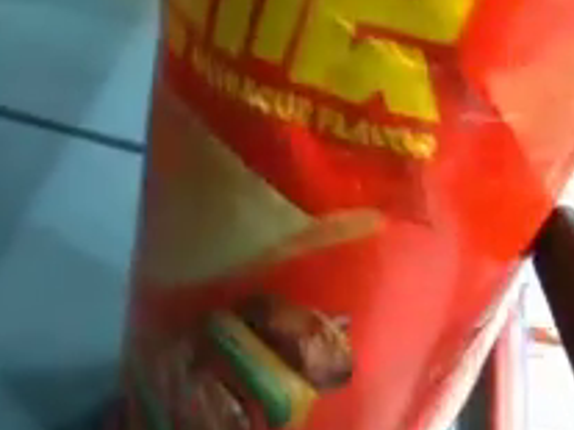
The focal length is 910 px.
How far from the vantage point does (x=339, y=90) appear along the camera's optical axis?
0.327ft

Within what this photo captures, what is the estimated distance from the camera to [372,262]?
0.113m

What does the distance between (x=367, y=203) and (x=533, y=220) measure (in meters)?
0.026

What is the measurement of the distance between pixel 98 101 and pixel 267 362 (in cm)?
19.4

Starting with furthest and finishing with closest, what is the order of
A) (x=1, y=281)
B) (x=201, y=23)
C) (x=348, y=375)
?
(x=1, y=281) > (x=348, y=375) > (x=201, y=23)

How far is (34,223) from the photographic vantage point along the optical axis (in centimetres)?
24.8

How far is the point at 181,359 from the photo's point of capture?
0.136 meters

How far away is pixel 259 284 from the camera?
119mm

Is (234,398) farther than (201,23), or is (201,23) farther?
(234,398)

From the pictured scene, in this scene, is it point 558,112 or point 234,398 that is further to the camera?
point 234,398

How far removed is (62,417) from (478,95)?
13.5 cm

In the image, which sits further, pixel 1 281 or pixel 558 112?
pixel 1 281

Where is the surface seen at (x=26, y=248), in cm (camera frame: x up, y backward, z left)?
(-0.9, -24.0, 7.1)

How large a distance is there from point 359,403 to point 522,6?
0.202 ft

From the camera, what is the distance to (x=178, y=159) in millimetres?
119

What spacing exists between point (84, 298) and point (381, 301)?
0.129 metres

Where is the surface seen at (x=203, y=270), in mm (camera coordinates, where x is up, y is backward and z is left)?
(-7, -123, 11)

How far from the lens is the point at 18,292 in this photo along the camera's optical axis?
22.6 centimetres

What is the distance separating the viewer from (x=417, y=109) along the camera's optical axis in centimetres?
10.0

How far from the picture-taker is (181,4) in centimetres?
10.8

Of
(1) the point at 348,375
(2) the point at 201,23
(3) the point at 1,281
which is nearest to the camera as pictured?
(2) the point at 201,23

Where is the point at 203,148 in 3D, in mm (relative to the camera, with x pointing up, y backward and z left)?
(8, -113, 10)

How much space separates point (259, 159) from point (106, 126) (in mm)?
194
